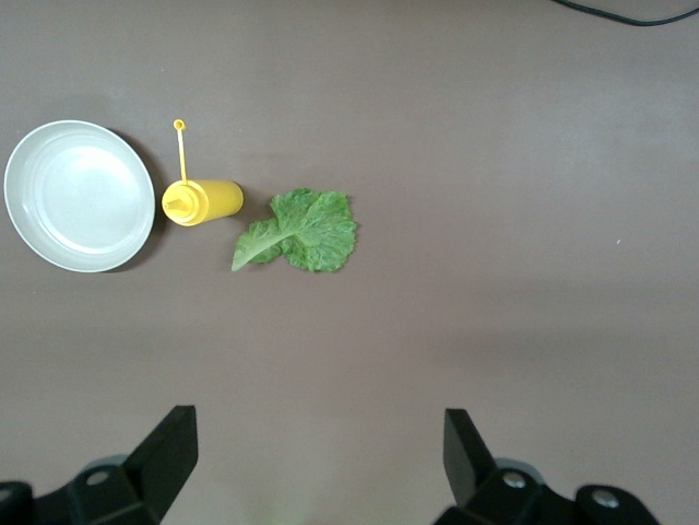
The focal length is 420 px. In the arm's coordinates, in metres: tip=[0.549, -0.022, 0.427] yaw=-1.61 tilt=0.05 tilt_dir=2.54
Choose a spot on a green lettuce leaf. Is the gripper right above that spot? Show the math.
Green lettuce leaf: at (311, 229)
Going straight down, the gripper lands at: (349, 259)
Offset right in the picture ≈ -0.049 m
Offset up in the picture ≈ 0.043 m
Picture right, in the arm's axes = (cos(yaw), sin(yaw)) = (cos(-1.61), sin(-1.61)) = (-0.039, -0.999)
Picture up, in the arm's axes = (-sin(yaw), cos(yaw)) = (0.999, -0.039)
Move = offset right · picture right + offset up · picture up = -0.049 · (-0.039, -0.999) + 0.043 · (0.999, -0.039) = (0.045, 0.047) m
Target = tip + move = (0.549, -0.022) + (0.045, 0.047) = (0.594, 0.025) m
Distance to move = √(0.045² + 0.047²) = 0.065 m
Lined up (within 0.02 m)? 0.065 ≥ 0.02, so no
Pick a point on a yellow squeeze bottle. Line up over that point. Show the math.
Yellow squeeze bottle: at (192, 202)
Going straight down, the gripper lands at: (349, 259)
Offset right in the picture ≈ -0.153 m
Offset up in the picture ≈ 0.080 m
Picture right, in the arm's axes = (cos(yaw), sin(yaw)) = (cos(-1.61), sin(-1.61)) = (-0.039, -0.999)
Picture up, in the arm's axes = (-sin(yaw), cos(yaw)) = (0.999, -0.039)
Move = offset right · picture right + offset up · picture up = -0.153 · (-0.039, -0.999) + 0.080 · (0.999, -0.039) = (0.086, 0.150) m
Target = tip + move = (0.549, -0.022) + (0.086, 0.150) = (0.635, 0.128) m
Distance to move = √(0.086² + 0.150²) = 0.173 m
Lined up before moving (within 0.02 m)? 0.173 ≥ 0.02, so no
